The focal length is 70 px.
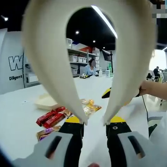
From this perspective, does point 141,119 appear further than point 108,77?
No

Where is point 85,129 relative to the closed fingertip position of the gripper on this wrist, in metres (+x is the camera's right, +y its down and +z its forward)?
(-0.016, 0.077, 0.053)

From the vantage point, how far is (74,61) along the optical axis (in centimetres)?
303.9

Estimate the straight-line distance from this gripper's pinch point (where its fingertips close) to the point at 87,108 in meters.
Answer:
0.15

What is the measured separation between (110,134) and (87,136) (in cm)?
12.7

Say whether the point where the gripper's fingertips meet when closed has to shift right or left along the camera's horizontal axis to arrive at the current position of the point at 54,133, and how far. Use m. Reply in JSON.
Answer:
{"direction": "left", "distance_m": 0.049}

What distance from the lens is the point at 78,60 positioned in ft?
10.58

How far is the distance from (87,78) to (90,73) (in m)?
1.20

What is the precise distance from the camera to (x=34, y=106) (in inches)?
12.06

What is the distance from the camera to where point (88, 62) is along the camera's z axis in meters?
2.54

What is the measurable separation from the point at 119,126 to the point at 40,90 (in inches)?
28.32

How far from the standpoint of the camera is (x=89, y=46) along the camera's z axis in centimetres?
440.0

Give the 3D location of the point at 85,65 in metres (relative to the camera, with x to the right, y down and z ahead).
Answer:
(0.069, -0.963, 3.811)

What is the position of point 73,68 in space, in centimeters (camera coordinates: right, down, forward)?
(-45.8, -71.9, 338.1)

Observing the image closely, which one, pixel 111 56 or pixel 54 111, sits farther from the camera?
pixel 111 56

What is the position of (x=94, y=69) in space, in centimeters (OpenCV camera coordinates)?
(38.8, -48.0, 251.1)

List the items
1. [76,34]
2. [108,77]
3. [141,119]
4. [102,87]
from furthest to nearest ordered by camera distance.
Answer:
[76,34] > [108,77] > [102,87] > [141,119]

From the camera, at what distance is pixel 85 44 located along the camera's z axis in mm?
4169

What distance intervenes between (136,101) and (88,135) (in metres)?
0.29

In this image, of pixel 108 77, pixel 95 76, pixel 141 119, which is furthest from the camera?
pixel 95 76

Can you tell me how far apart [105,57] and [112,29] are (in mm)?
1557

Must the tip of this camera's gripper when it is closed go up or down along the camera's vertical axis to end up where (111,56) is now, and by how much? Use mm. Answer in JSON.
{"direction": "up", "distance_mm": 890}

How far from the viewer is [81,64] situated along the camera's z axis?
3.62 meters

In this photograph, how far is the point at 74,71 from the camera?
318.7cm

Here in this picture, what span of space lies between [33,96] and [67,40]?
274.0 cm

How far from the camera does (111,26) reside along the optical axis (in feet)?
6.68

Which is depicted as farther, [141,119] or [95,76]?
[95,76]
